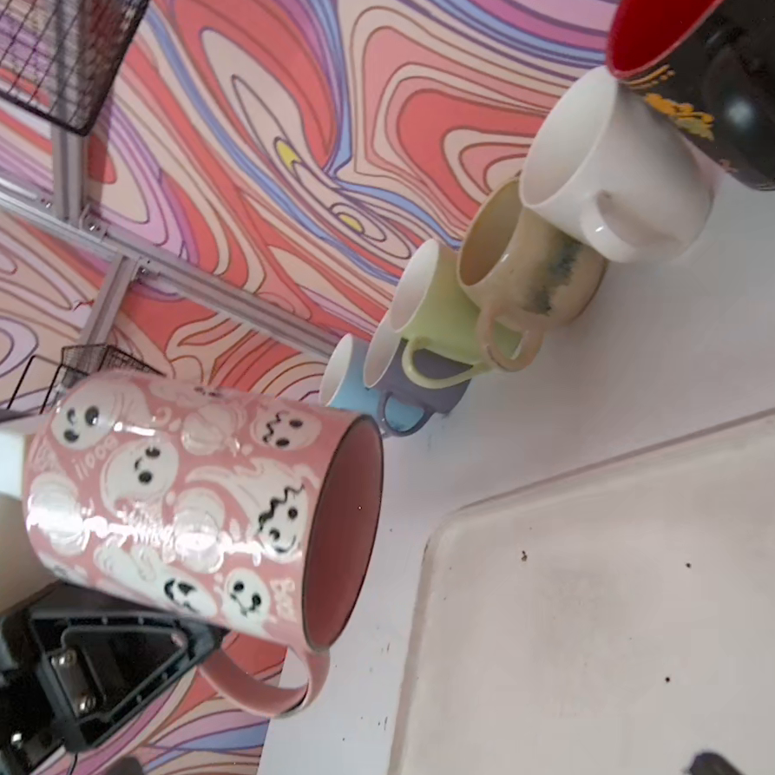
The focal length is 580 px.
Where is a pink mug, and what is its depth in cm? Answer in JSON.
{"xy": [200, 496], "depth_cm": 19.3}
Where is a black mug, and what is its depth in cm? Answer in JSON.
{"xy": [767, 34], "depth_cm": 25.5}
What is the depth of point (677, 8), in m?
0.324
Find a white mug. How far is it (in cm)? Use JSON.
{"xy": [611, 175], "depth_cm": 32.6}
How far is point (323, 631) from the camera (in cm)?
22.6
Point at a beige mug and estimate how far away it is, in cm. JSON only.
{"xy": [530, 272], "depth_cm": 40.7}
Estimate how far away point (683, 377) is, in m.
0.344
